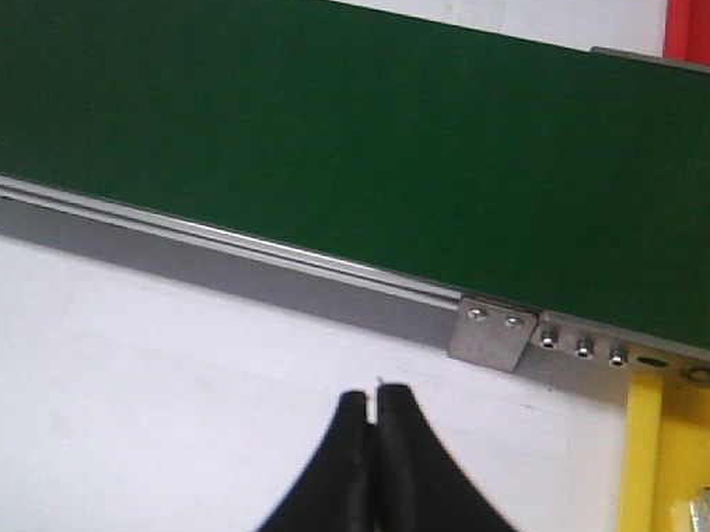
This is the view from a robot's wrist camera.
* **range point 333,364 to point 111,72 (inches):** 7.3
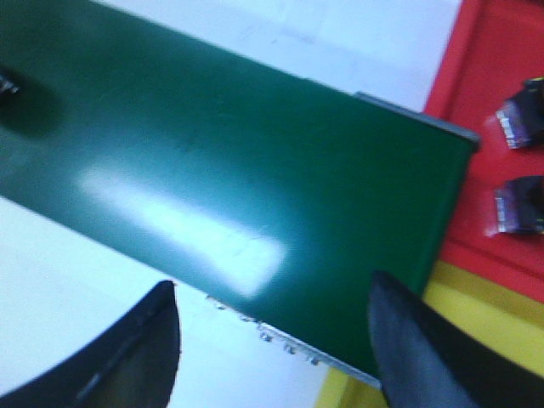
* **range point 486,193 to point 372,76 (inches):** 4.9
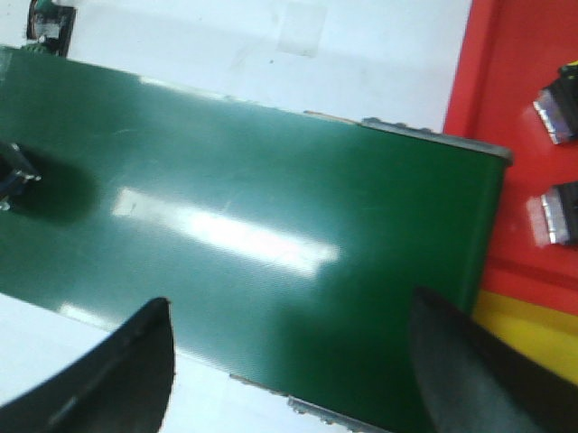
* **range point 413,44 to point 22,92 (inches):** 10.2
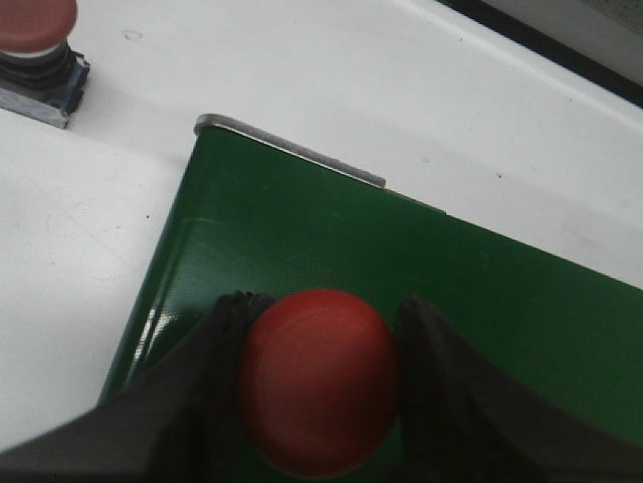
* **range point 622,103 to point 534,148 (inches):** 4.0
